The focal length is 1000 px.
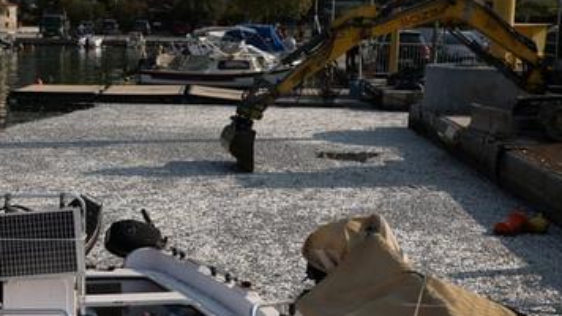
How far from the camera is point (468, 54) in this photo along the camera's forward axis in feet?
137

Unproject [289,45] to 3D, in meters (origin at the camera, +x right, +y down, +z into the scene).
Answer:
(0.51, -7.83, 70.99)

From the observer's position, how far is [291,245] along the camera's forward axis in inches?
516

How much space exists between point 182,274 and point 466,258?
5701mm

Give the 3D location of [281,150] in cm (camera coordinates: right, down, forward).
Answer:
(0, -15, 2226)

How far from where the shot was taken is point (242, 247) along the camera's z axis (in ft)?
42.3

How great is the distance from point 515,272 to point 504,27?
898 cm

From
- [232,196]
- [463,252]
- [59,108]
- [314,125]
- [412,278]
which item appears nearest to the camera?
[412,278]

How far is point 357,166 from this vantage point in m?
20.2

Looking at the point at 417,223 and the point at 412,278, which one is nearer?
the point at 412,278

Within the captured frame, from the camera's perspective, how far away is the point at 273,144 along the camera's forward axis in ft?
76.6

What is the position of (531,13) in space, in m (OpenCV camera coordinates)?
(11.93, -6.92, 51.08)

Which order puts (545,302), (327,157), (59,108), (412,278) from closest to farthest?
(412,278), (545,302), (327,157), (59,108)

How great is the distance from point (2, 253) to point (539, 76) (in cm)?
1516

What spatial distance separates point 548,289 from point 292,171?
8.56 metres

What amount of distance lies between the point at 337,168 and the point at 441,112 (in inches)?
274

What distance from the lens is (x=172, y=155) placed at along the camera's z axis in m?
21.4

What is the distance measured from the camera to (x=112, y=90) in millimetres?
36264

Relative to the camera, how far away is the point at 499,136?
19628mm

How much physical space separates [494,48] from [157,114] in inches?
457

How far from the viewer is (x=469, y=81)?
26.5m

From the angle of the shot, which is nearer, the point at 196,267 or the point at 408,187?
the point at 196,267

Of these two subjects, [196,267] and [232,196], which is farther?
[232,196]
